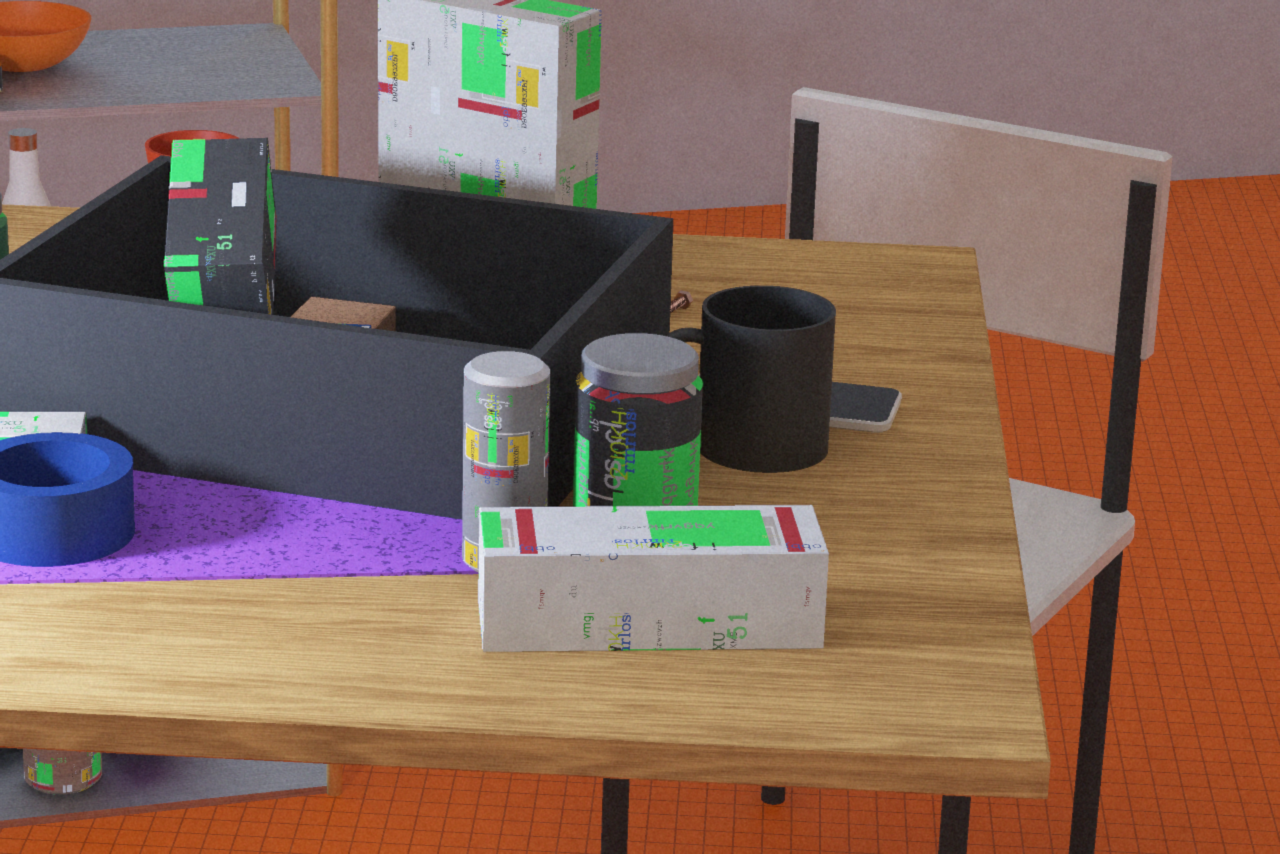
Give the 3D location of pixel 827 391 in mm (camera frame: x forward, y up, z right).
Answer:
(2165, 24, 128)

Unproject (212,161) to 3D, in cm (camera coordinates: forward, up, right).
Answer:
(213.7, 17.9, -28.8)

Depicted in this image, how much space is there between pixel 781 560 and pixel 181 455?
453 mm

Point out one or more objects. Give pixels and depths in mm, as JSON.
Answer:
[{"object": "can", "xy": [503, 438], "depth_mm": 1944}, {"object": "jar", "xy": [637, 423], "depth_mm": 2001}]

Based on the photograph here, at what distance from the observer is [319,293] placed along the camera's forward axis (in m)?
2.366

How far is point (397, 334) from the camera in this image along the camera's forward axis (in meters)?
2.037

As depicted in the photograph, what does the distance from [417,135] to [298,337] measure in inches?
19.73

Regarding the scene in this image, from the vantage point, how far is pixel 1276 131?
5.986 metres

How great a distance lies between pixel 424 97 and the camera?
250.4 cm

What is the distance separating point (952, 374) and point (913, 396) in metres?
0.057

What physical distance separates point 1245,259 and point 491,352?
3765 mm

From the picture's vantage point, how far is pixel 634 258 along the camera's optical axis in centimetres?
218.9

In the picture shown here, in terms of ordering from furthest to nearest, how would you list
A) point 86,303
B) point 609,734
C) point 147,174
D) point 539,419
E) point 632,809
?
point 632,809 > point 147,174 > point 86,303 > point 539,419 > point 609,734

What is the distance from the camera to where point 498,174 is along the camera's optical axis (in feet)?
8.170

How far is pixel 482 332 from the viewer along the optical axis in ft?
7.670

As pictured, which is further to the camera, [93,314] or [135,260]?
[135,260]

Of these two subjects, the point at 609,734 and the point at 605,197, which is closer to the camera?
the point at 609,734

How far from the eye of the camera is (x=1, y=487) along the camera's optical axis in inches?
77.57
